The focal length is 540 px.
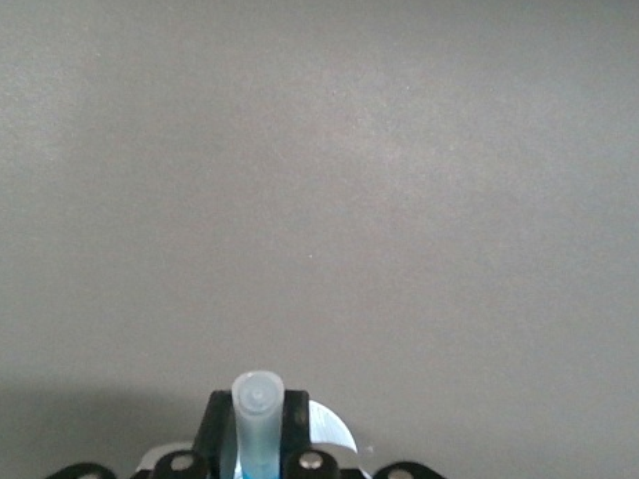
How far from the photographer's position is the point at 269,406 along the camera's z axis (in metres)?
0.142

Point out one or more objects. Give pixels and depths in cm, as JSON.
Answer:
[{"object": "marker", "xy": [257, 463], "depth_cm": 15.0}]

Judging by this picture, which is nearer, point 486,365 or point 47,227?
point 47,227

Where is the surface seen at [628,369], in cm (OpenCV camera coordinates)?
(18.6, 7.8, 33.3)

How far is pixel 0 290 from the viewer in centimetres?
28.6

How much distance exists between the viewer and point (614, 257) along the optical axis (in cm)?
33.6

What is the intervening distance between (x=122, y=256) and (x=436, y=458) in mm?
216

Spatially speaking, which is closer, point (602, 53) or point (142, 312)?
point (142, 312)

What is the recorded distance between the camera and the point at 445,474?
1.032 feet

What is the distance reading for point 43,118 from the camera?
0.964ft

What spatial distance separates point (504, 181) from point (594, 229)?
6.3 cm

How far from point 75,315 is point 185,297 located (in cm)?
6.3

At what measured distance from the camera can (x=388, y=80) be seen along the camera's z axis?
32.3cm

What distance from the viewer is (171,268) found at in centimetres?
29.9

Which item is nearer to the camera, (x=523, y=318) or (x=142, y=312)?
(x=142, y=312)

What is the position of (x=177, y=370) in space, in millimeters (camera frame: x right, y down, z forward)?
(-81, 74, 297)

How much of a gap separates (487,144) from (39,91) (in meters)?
0.265

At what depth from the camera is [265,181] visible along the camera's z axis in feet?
1.015
